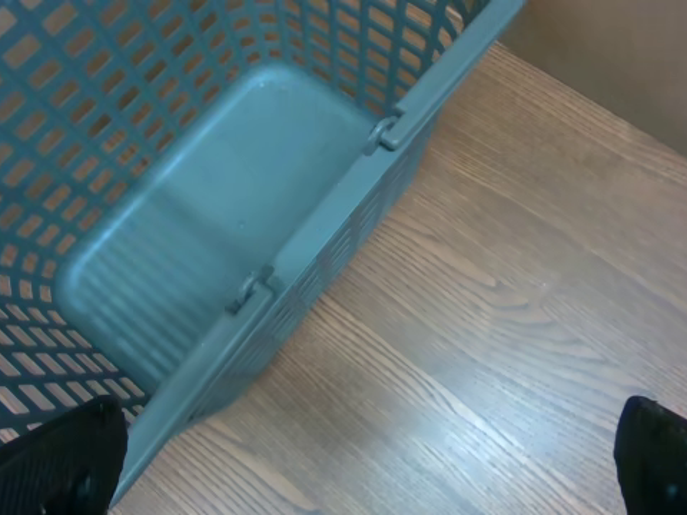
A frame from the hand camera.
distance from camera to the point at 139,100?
Around 43.2 cm
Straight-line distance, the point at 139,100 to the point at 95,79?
Around 5.4 cm
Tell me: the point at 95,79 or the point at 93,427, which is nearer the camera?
The point at 93,427
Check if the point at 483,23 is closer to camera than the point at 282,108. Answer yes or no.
Yes
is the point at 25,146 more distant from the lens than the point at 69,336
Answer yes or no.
No
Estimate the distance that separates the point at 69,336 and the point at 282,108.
Around 31.8 cm
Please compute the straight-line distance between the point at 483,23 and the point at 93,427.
Around 24.5 cm
